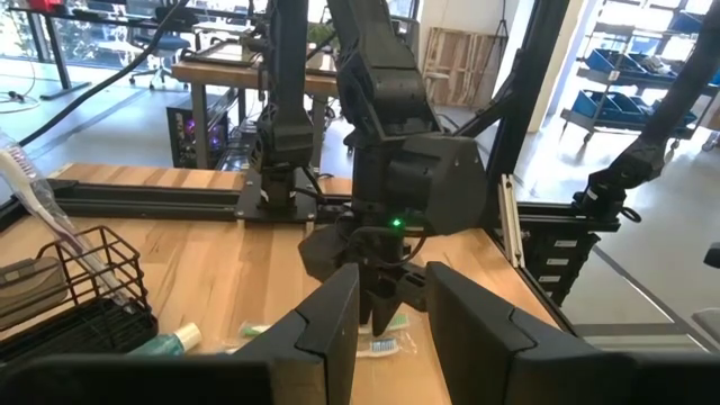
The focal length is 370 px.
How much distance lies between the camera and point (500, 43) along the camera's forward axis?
4.20 meters

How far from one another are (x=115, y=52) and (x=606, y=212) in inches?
174.15

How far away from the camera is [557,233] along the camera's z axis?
0.67m

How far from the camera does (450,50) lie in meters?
4.24

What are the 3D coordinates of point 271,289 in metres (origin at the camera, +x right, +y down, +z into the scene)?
(-0.113, 0.104, 0.455)

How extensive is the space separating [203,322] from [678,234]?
333.0 centimetres

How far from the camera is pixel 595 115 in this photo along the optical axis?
144.05 inches

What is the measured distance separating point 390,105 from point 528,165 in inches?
131.78

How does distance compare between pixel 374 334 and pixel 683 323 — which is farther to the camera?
pixel 683 323

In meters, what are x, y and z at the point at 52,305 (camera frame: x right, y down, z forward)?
(-0.299, 0.096, 0.348)

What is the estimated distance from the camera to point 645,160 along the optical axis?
0.60 meters

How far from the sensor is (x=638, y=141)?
2.014ft

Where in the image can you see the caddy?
(79, 293)

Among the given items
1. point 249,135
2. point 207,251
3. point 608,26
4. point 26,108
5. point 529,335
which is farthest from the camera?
point 608,26

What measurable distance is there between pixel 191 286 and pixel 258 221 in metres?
0.15

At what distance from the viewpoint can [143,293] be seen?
0.34 metres

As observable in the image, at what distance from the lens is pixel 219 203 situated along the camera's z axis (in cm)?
59.6

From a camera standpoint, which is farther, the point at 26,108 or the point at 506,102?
the point at 26,108
